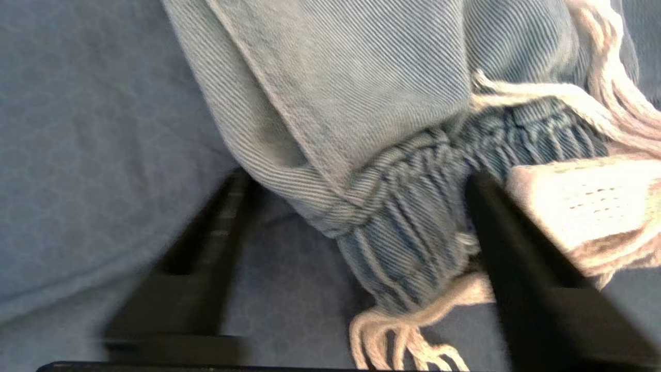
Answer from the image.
The Euclidean distance from the point at (x=346, y=108) to the gathered waistband near (x=397, y=228) measures 4cm.
The estimated distance from the point at (x=121, y=205) to the point at (x=153, y=40) is 6cm.
The 3D distance between the point at (x=248, y=285) and the point at (x=411, y=59) comes to 9cm.
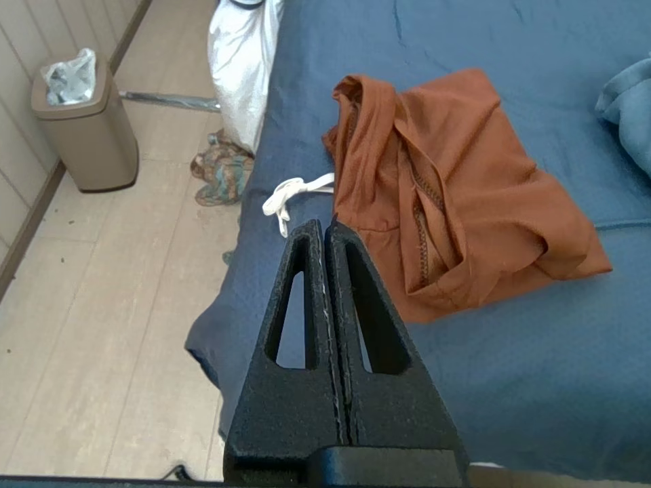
The Euclidean distance from the point at (x=100, y=36) to the thin metal rod near (x=167, y=100) measures 29cm.
The estimated distance from the point at (x=379, y=230) to the small patterned cloth near (x=218, y=175) is 91cm.
The 3D distance between the point at (x=243, y=257) and the point at (x=72, y=87) comes to 84cm.
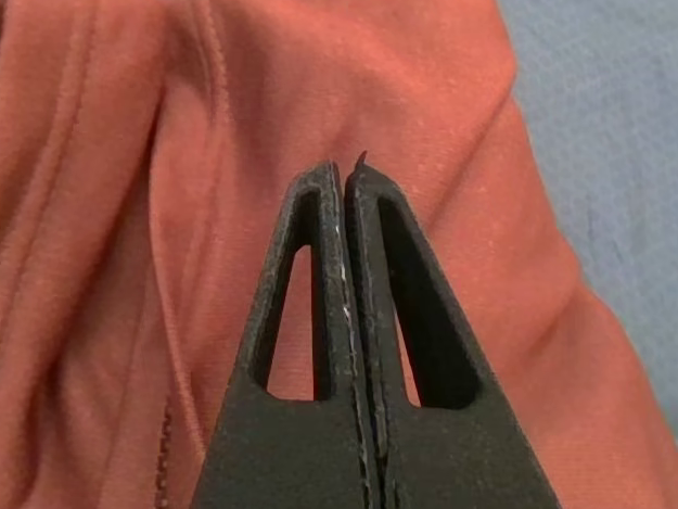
The Euclidean distance from the point at (x=349, y=416) to the point at (x=318, y=117) measures 14cm.
The estimated distance from the point at (x=523, y=185) to the point at (x=624, y=376) is 7cm.
The 3D distance between the point at (x=139, y=48) and the point at (x=601, y=154) comes to 22cm.
